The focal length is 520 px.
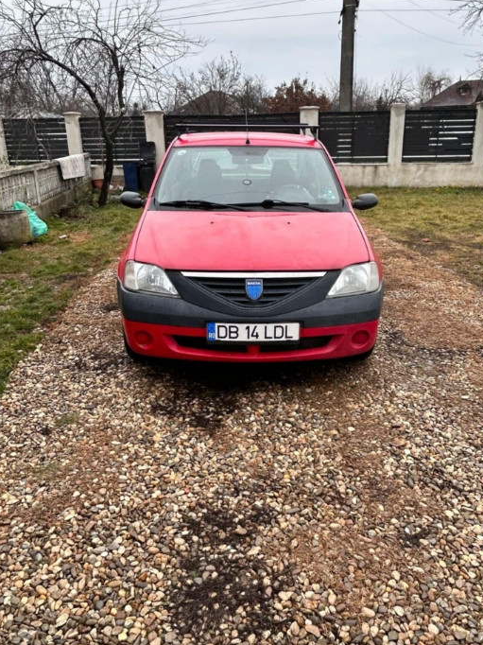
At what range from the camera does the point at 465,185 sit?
15652 millimetres

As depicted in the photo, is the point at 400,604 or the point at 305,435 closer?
the point at 400,604

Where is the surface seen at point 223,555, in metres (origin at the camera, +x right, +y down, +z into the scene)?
(-0.08, 0.99, 2.20)

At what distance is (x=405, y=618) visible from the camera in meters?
1.91

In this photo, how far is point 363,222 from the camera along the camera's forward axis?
36.2ft

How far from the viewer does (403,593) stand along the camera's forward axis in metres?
2.01

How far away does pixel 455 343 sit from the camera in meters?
4.48

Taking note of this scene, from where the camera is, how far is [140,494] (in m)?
2.57

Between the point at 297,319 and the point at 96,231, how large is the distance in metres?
7.53

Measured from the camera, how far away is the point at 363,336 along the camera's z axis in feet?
11.2

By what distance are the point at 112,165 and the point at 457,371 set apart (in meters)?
10.7

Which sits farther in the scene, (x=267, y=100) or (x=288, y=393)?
(x=267, y=100)

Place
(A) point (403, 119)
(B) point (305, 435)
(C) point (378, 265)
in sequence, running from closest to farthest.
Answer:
(B) point (305, 435) → (C) point (378, 265) → (A) point (403, 119)

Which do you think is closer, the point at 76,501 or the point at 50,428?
the point at 76,501

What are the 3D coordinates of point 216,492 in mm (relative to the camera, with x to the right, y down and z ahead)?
(-122, 848, 2589)

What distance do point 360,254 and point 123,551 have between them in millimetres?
2326

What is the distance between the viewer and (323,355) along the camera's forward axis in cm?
336

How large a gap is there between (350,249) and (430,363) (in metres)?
1.24

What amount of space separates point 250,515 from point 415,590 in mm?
774

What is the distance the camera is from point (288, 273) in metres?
3.25

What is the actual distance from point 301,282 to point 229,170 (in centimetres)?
161

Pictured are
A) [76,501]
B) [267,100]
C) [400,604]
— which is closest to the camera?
[400,604]

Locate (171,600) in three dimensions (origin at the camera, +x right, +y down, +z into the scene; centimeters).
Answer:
(-27, 107, 199)
